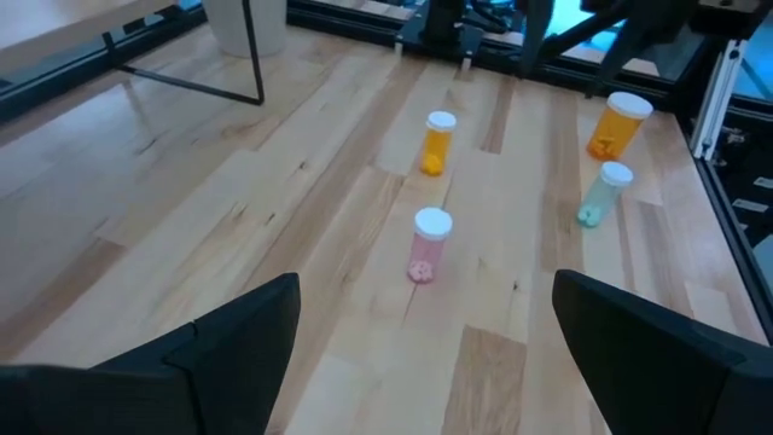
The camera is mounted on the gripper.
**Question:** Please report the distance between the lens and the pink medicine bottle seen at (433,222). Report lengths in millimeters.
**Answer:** 272

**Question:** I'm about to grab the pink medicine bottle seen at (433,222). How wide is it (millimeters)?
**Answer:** 21

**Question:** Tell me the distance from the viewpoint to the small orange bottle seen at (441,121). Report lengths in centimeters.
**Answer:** 36.8

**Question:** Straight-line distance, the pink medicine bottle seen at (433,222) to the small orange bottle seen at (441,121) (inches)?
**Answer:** 5.4

